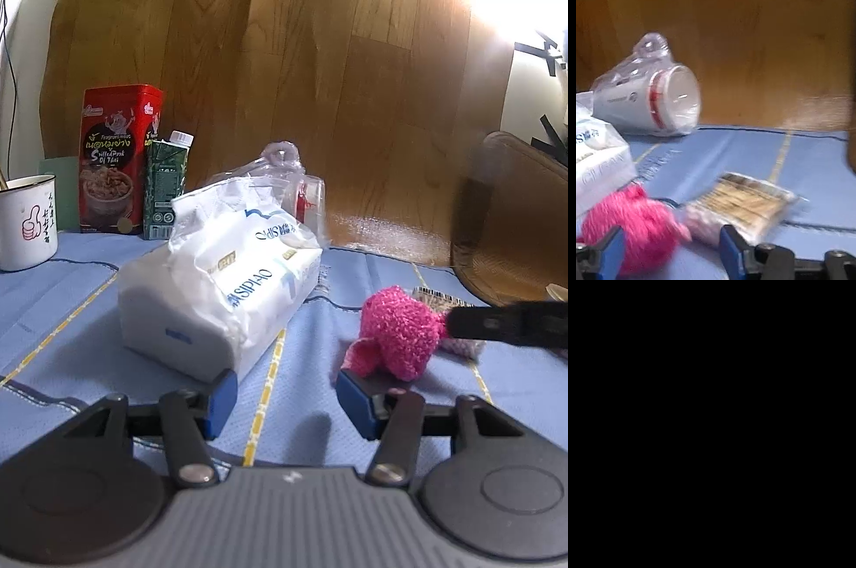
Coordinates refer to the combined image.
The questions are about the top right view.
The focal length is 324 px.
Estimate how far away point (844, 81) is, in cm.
37.6
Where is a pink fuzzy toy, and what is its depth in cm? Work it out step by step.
Pixel: (635, 228)
Edge pixels: (600, 202), (663, 264)
Size in pixels = sqrt((663 - 600)^2 + (264 - 202)^2) = 88 px
Actual size ≈ 5.8 cm
Depth = focal length * actual size / size in pixels = 324 * 5.8 / 88 = 21.4 cm
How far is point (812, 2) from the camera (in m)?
0.351
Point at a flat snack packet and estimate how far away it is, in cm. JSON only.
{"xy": [749, 200], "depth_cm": 23.0}
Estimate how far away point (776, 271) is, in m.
0.080
